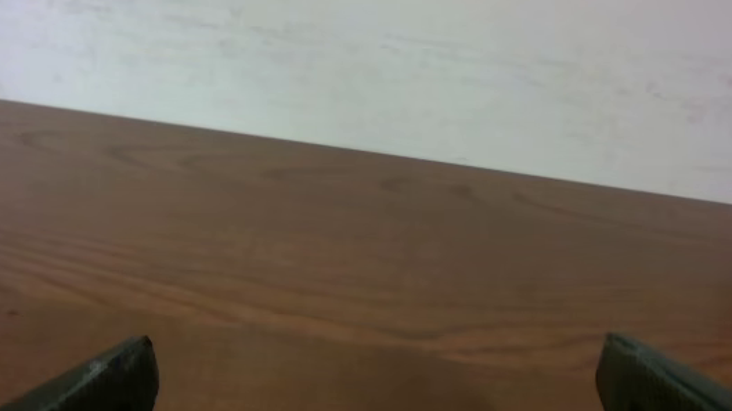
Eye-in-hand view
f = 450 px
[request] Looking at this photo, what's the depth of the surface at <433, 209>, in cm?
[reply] The depth is 50.3 cm.
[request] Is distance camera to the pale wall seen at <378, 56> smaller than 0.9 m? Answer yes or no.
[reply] Yes
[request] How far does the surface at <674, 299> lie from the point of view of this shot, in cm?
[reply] Its depth is about 40.9 cm.
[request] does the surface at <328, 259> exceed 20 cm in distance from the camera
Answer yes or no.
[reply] Yes
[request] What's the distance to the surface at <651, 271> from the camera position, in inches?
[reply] Approximately 17.5 in.
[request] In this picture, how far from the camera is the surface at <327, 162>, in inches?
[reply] Somewhere near 22.6 in.
